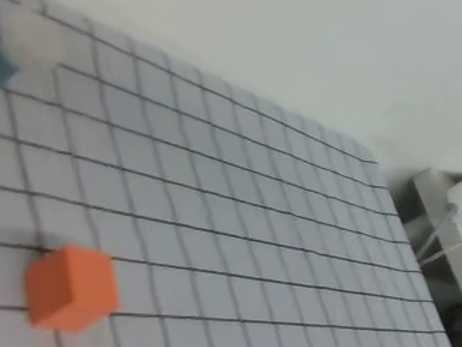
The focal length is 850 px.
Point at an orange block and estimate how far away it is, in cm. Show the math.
Pixel: (69, 285)
Edge pixels: (66, 247), (77, 330)
Apparent size = sqrt((77 - 66)**2 + (330 - 247)**2) = 84 px
Actual size ~ 5.2 cm
Depth = focal length * actual size / apparent size = 850 * 5.2 / 84 = 52.6 cm
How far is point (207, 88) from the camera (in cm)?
83.5
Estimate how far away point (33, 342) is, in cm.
50.2
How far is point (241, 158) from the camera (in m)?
0.805
